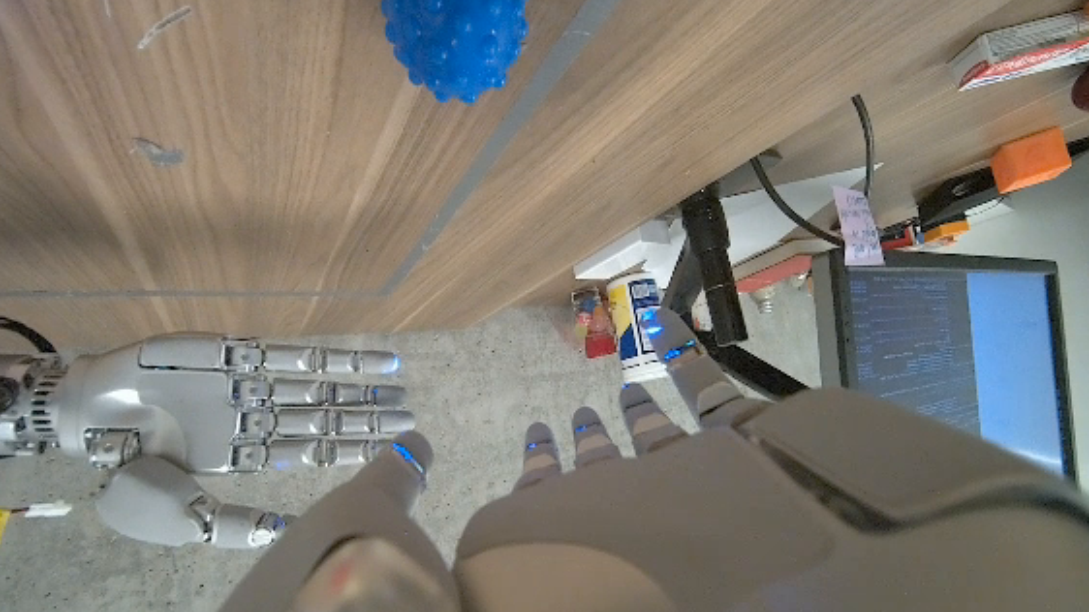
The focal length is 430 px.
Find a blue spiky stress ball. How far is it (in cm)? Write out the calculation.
Location: (456, 24)
Edges: (392, 43), (520, 43)
Size in the image = 520 - 392 = 128 px
Real size: about 5.3 cm
Depth = focal length * real size / size in the image = 430 * 5.3 / 128 = 17.8 cm
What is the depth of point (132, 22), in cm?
19.6
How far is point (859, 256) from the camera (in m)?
0.442
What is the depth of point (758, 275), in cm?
97.5
